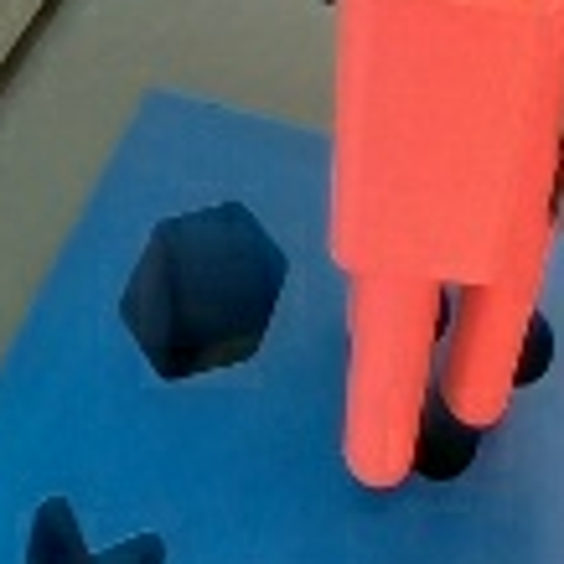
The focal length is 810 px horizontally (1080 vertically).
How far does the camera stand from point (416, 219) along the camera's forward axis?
0.427 feet

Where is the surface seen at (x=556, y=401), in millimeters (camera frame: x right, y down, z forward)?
(66, 22, 188)

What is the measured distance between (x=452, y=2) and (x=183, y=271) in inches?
5.77

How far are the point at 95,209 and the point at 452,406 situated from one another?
11.3 centimetres

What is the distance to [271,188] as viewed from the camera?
0.758 feet

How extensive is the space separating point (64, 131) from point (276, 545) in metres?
0.18

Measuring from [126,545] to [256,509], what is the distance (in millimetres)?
30

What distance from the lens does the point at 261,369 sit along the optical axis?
205 mm

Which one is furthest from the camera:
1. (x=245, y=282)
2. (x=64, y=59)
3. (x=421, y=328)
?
(x=64, y=59)

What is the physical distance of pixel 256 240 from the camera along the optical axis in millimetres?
233

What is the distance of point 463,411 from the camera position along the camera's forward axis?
0.577ft

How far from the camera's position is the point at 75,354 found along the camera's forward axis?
0.709 ft

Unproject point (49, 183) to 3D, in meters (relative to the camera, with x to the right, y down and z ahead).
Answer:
(-0.083, -0.027, 0.309)

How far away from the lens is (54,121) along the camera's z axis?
323mm

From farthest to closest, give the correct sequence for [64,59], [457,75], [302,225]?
1. [64,59]
2. [302,225]
3. [457,75]

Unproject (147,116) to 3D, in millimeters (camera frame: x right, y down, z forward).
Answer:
(-40, -38, 252)

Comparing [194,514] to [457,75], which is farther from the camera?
[194,514]

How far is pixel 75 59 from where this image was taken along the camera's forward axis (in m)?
0.34

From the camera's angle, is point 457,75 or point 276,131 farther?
point 276,131

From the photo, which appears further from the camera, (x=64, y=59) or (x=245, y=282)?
(x=64, y=59)

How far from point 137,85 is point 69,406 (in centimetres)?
14.1

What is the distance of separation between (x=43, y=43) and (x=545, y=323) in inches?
9.08

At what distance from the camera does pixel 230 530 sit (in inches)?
7.40
